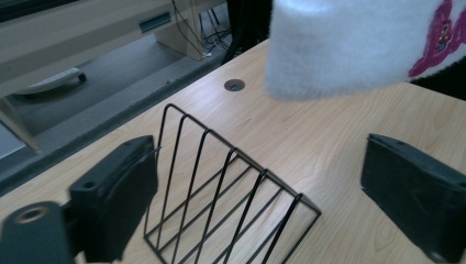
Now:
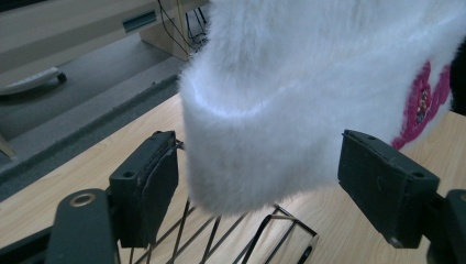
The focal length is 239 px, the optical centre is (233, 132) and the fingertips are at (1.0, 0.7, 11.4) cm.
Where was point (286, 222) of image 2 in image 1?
[288, 199]
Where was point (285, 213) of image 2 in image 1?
[290, 192]
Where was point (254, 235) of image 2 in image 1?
[254, 216]
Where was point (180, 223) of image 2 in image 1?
[185, 205]
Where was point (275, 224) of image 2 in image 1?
[278, 203]
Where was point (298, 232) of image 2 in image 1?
[301, 209]
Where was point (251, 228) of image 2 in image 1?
[253, 208]
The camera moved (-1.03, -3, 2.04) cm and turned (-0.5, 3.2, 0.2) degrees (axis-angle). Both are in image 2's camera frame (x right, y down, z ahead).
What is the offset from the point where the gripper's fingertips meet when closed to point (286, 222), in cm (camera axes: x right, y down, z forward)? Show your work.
In image 1: (288, 199)
Lens distortion: small
With the camera's turn undone = (288, 199) rotated by (0.5, -3.2, -0.2) degrees = (274, 196)
Shift in y = 196 - 222 = -26 px
Pixels from centre = 196 - 132 = 64 px
Depth = (focal length × move down - pixels from centre × move ahead) / shift = (239 × (-3) - 64 × 2.04) / (-26) = (-717 - 130.56) / (-26) = -847.56 / (-26) = 32.6 cm
Right of the camera = (x - centre x) × depth / focal length = (286 - 233) × 32.6 / 239 = 7.2 cm
Down from the camera = (y - centre y) × depth / focal length = (222 - 132) × 32.6 / 239 = 12.3 cm
From the fingertips = (right, down, depth) - fingertips = (7.2, 12.3, 32.6) - (1.0, 0.7, 11.4) = (6.2, 11.6, 21.2) cm
Would the fingertips close on that exact spot? no
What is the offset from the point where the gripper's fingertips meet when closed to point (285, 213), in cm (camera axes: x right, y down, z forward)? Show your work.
In image 1: (290, 192)
Lens distortion: small
With the camera's turn undone = (290, 192) rotated by (0.5, -3.2, -0.2) degrees = (276, 189)
Shift in y = 189 - 213 = -24 px
Pixels from centre = 189 - 132 = 57 px
Depth = (focal length × move down - pixels from centre × move ahead) / shift = (239 × (-3) - 57 × 2.04) / (-24) = (-717 - 116.28) / (-24) = -833.28 / (-24) = 34.7 cm
Right of the camera = (x - centre x) × depth / focal length = (285 - 233) × 34.7 / 239 = 7.5 cm
Down from the camera = (y - centre y) × depth / focal length = (213 - 132) × 34.7 / 239 = 11.8 cm
From the fingertips = (right, down, depth) - fingertips = (7.5, 11.8, 34.7) - (1.0, 0.7, 11.4) = (6.5, 11.1, 23.3) cm
Would the fingertips close on that exact spot? no
